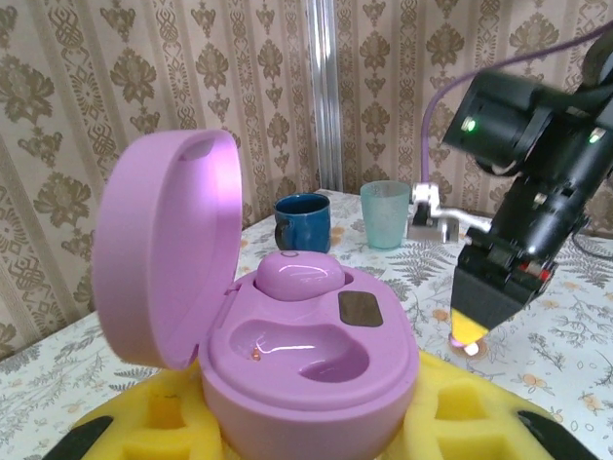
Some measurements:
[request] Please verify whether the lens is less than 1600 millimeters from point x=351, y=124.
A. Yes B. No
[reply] A.
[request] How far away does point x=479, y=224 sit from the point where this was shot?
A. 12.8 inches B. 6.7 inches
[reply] A.
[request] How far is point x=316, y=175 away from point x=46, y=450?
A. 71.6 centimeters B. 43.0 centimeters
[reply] A.
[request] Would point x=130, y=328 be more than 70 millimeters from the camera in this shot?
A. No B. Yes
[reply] A.
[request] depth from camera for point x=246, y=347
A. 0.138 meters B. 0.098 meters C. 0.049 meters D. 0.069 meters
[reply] D.
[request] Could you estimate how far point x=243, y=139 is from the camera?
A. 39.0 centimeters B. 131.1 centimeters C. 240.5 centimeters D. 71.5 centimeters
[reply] D.
